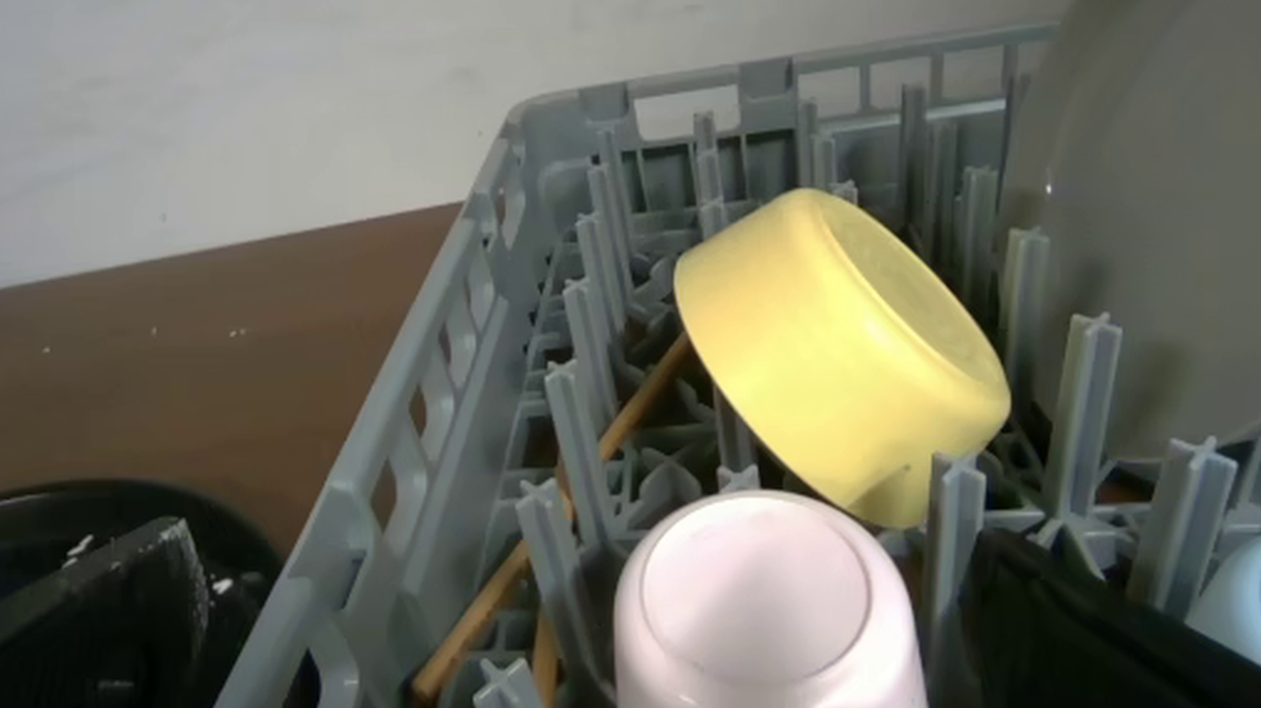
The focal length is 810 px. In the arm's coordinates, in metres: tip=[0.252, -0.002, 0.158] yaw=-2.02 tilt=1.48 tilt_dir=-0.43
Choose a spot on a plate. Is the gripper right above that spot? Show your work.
Plate: at (1192, 139)
Where the gripper would land: below the picture
Offset right in the picture ≈ 0.199 m
Offset up in the picture ≈ 0.193 m
Picture right, in the arm's axes = (cos(yaw), sin(yaw)) = (cos(-2.02), sin(-2.02)) = (-0.434, -0.901)
Picture up, in the arm's axes = (-sin(yaw), cos(yaw)) = (0.901, -0.434)
Move = offset right × picture right + offset up × picture up = 0.199 × (-0.434, -0.901) + 0.193 × (0.901, -0.434) = (0.088, -0.263) m
New position = tip + move = (0.252, -0.002) + (0.088, -0.263) = (0.340, -0.265) m
Length of the move = √(0.088² + (-0.263)²) = 0.277 m
Lined up (within 0.02 m)? 0.277 ≥ 0.02, so no
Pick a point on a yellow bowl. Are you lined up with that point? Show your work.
Yellow bowl: at (841, 342)
Where the gripper would land: below the picture
Offset right in the picture ≈ 0.062 m
Offset up in the picture ≈ 0.125 m
Picture right, in the arm's axes = (cos(yaw), sin(yaw)) = (cos(-2.02), sin(-2.02)) = (-0.434, -0.901)
Picture up, in the arm's axes = (-sin(yaw), cos(yaw)) = (0.901, -0.434)
Move = offset right × picture right + offset up × picture up = 0.062 × (-0.434, -0.901) + 0.125 × (0.901, -0.434) = (0.086, -0.110) m
New position = tip + move = (0.252, -0.002) + (0.086, -0.110) = (0.338, -0.112) m
Length of the move = √(0.086² + (-0.110)²) = 0.140 m
Lined up (within 0.02 m)? 0.140 ≥ 0.02, so no
